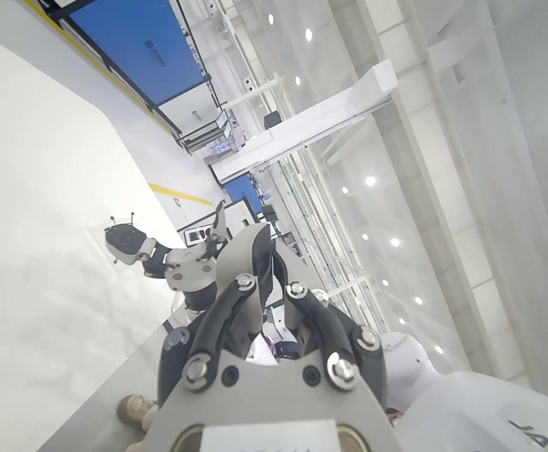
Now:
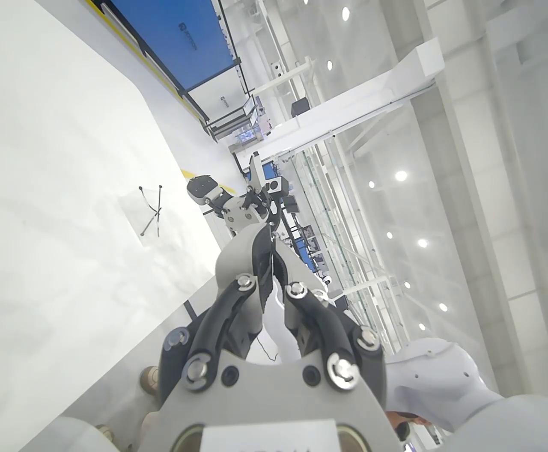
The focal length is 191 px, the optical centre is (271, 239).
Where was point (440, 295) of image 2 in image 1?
[415, 289]
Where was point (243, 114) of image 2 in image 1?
[216, 127]
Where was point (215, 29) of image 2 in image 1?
[183, 46]
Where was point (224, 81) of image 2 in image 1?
[195, 96]
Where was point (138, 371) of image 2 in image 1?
[114, 403]
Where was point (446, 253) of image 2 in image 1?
[415, 250]
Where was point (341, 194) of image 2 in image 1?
[317, 200]
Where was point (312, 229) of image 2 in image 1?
[293, 235]
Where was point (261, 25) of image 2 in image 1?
[230, 42]
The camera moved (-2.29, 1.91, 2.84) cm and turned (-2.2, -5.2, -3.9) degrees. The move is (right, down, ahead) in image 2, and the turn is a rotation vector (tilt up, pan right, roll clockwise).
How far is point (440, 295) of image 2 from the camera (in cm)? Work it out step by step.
Same point in image 1: (415, 289)
Lens distortion: small
Without the rotation = (415, 289) rotated by (2.2, 5.2, 3.9) degrees = (439, 296)
Disparity in x = 439 - 440 = -1 px, too small to triangulate
Depth by eye: about 321.8 cm
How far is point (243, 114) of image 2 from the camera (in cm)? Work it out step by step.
Same point in image 1: (216, 127)
Lens distortion: small
Without the rotation = (216, 127) rotated by (2.2, 5.2, 3.9) degrees = (241, 116)
Disparity in x = 241 - 243 = -2 px, too small to triangulate
Depth by eye: about 346.1 cm
